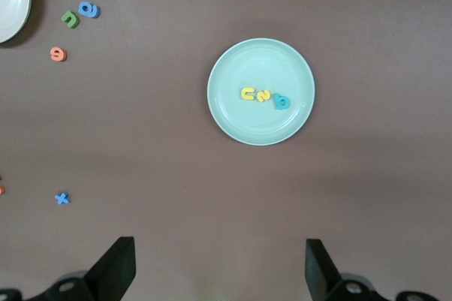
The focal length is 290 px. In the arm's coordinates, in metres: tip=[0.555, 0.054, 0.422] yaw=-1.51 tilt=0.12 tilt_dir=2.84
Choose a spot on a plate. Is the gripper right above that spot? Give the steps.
Plate: at (260, 64)
Where the gripper would land: (243, 121)
Offset right in the picture ≈ 0.034 m
Offset up in the picture ≈ 0.108 m
Picture right, in the arm's axes = (cos(yaw), sin(yaw)) = (cos(-1.51), sin(-1.51)) = (0.061, -0.998)
Picture up, in the arm's axes = (-sin(yaw), cos(yaw)) = (0.998, 0.061)
Move = offset right · picture right + offset up · picture up = 0.034 · (0.061, -0.998) + 0.108 · (0.998, 0.061) = (0.110, -0.027) m
Target = tip + move = (0.555, 0.054) + (0.110, -0.027) = (0.665, 0.027) m
Distance to move = √(0.110² + (-0.027)²) = 0.113 m
Lined up (within 0.02 m)? 0.113 ≥ 0.02, so no
